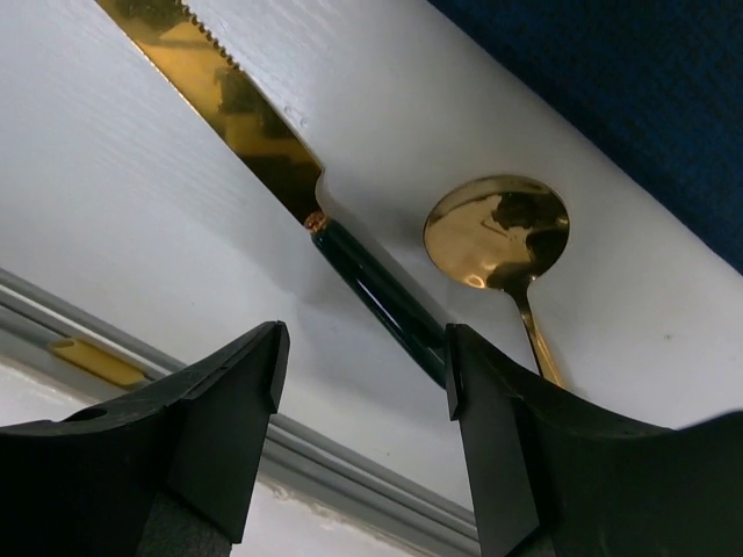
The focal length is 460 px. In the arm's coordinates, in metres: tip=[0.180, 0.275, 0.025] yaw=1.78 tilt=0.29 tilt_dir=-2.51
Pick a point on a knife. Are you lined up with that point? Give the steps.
Knife: at (164, 28)
Spot straight below the gripper: (368, 315)
Error right in the picture ≈ -0.051 m
Error up in the picture ≈ 0.087 m
Picture right, in the arm's axes = (cos(yaw), sin(yaw)) = (cos(1.78), sin(1.78)) = (-0.208, 0.978)
Picture up, in the arm's axes = (-sin(yaw), cos(yaw)) = (-0.978, -0.208)
Move = error right × picture right + error up × picture up = -0.051 × (-0.208, 0.978) + 0.087 × (-0.978, -0.208) = (-0.074, -0.068) m
New position = tip + move = (0.180, 0.275) + (-0.074, -0.068) = (0.106, 0.207) m
Length of the move = √((-0.074)² + (-0.068)²) = 0.100 m
Lined up (within 0.02 m)? 0.100 ≥ 0.02, so no
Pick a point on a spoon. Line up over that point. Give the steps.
Spoon: at (496, 231)
Spot straight below the gripper: (368, 315)
Error right in the picture ≈ 0.038 m
Error up in the picture ≈ 0.037 m
Picture right, in the arm's axes = (cos(yaw), sin(yaw)) = (cos(1.78), sin(1.78)) = (-0.208, 0.978)
Picture up, in the arm's axes = (-sin(yaw), cos(yaw)) = (-0.978, -0.208)
Move = error right × picture right + error up × picture up = 0.038 × (-0.208, 0.978) + 0.037 × (-0.978, -0.208) = (-0.044, 0.029) m
New position = tip + move = (0.180, 0.275) + (-0.044, 0.029) = (0.136, 0.304) m
Length of the move = √((-0.044)² + 0.029²) = 0.053 m
Lined up before moving (within 0.02 m)? 0.053 ≥ 0.02, so no
